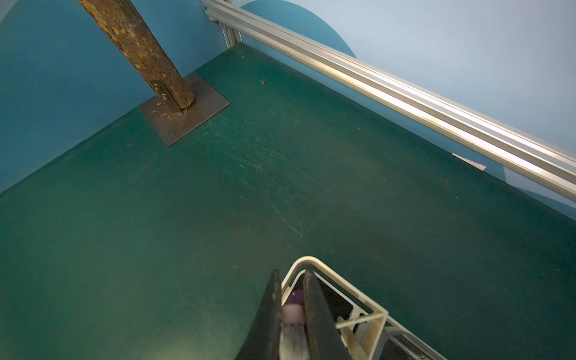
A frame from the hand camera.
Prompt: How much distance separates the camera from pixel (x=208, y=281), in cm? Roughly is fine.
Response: 26 cm.

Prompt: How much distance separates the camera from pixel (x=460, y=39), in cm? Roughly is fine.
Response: 26 cm.

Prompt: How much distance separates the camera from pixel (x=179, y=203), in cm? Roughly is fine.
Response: 32 cm.

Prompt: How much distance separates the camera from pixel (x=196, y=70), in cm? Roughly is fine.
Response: 50 cm.

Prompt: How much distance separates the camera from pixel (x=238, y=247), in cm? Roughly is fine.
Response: 28 cm.

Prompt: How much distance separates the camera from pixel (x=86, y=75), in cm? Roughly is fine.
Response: 38 cm.

